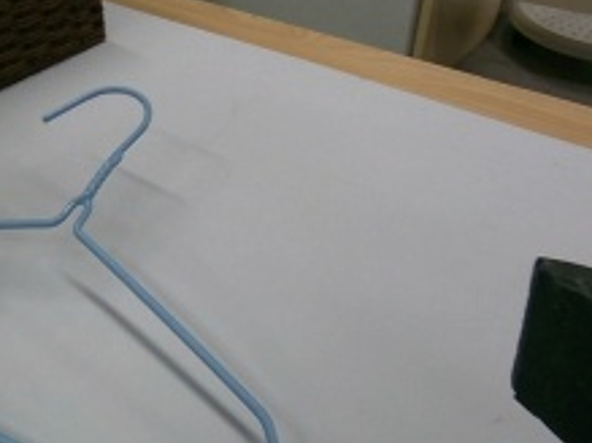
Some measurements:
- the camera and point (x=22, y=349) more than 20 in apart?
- nope
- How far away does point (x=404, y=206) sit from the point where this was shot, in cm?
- 34.7 cm
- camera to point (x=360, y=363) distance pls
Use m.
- 0.261 m
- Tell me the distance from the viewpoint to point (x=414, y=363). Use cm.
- 26.3 cm
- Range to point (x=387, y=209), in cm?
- 34.4 cm
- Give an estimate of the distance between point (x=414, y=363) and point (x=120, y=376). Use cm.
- 12.8 cm
